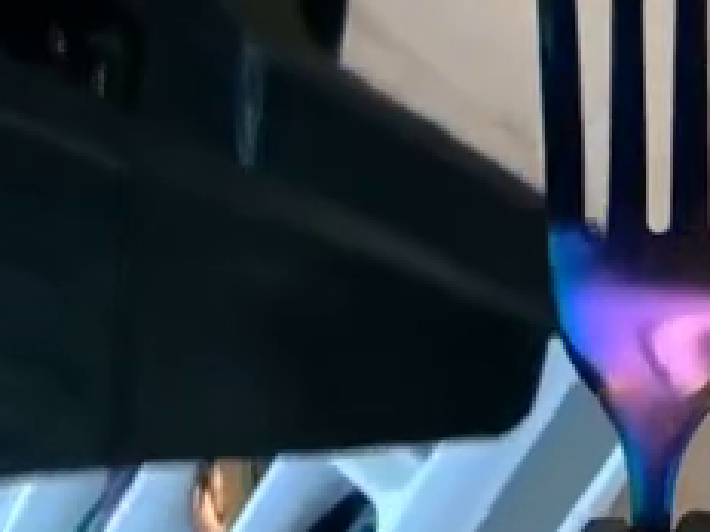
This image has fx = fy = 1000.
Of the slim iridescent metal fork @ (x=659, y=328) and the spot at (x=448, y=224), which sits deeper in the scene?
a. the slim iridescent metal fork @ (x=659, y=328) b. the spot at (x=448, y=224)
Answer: b
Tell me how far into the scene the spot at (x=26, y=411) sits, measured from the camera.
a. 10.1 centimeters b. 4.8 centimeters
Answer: a
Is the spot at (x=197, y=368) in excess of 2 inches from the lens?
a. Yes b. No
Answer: a
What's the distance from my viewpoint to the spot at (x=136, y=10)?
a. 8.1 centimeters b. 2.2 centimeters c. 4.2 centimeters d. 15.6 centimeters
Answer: d
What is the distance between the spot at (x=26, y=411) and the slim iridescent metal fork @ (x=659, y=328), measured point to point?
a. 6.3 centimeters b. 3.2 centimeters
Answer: a
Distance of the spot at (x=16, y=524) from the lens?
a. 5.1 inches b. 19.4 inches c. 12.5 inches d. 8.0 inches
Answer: b
